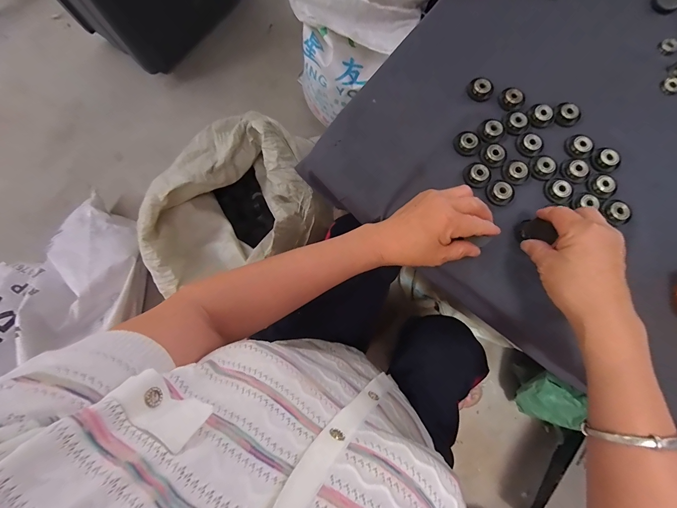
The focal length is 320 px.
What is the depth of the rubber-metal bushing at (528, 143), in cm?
39.6
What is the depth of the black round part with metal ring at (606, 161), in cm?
39.0
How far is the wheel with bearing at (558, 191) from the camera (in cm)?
38.2
